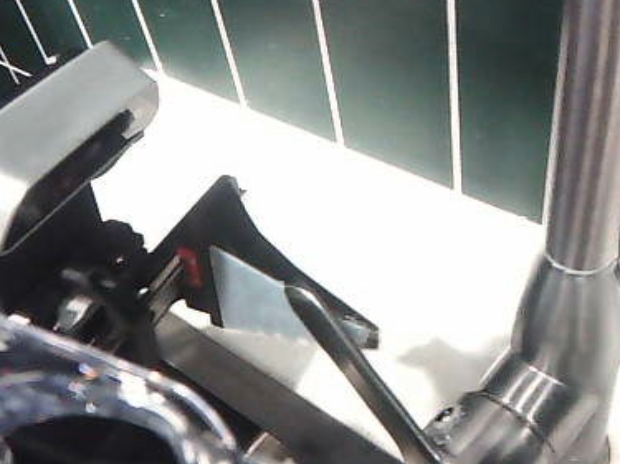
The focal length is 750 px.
What is the depth separation between pixel (582, 194) and pixel (162, 301), the farther of the two?
Answer:
7.6 centimeters
pixel (152, 288) or pixel (247, 357) nearer to camera
Answer:
pixel (152, 288)
What's the spatial distance between pixel (500, 22) and pixel (152, 288)?
Answer:
17.3 centimeters
the depth at pixel (615, 265)?
Answer:
24.1 centimeters
